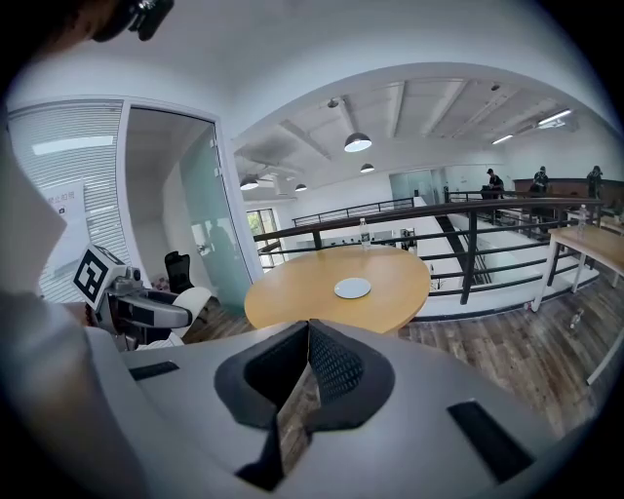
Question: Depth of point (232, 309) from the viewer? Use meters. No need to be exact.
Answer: 1.8 meters

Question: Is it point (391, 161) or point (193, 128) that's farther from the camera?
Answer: Point (391, 161)

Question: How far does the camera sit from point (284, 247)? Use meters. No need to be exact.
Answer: 6.3 meters

